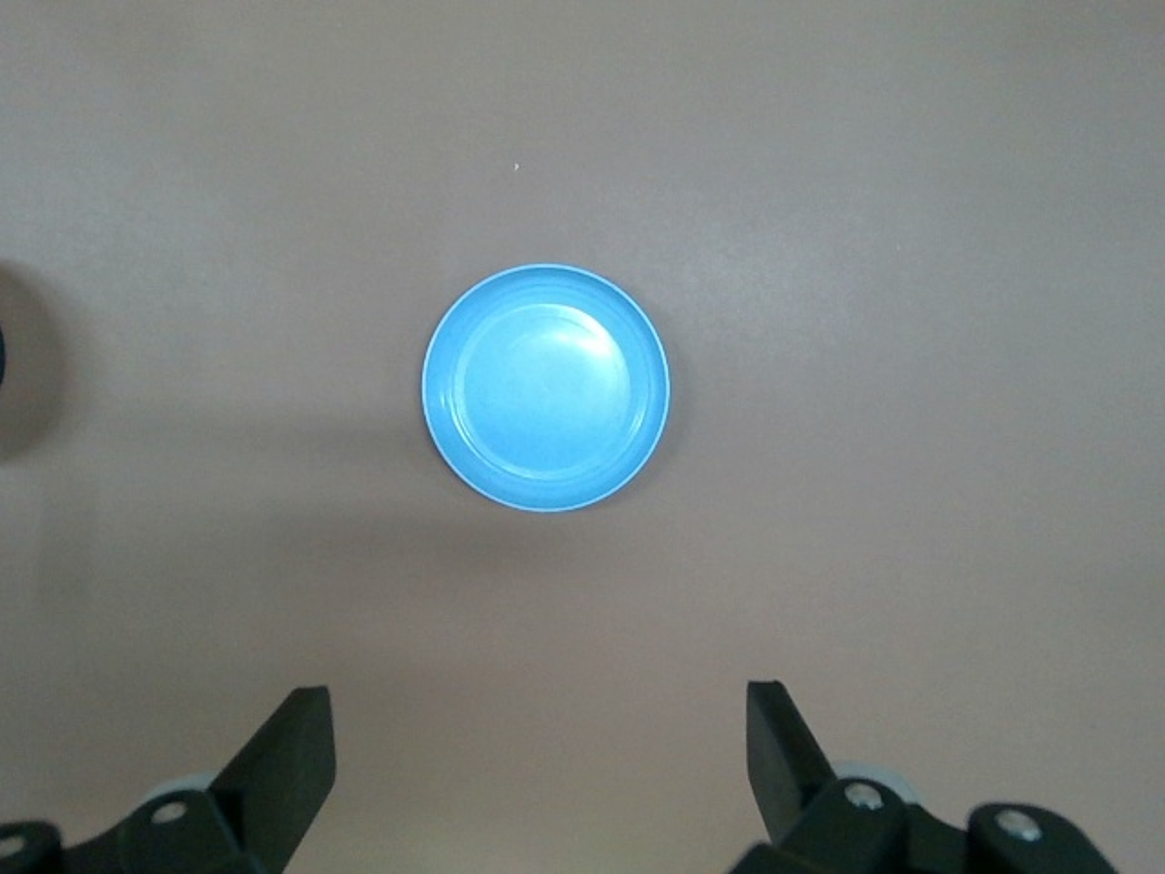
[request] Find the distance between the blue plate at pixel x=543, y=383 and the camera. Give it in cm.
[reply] 57.4 cm.
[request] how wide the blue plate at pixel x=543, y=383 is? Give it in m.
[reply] 0.196 m.
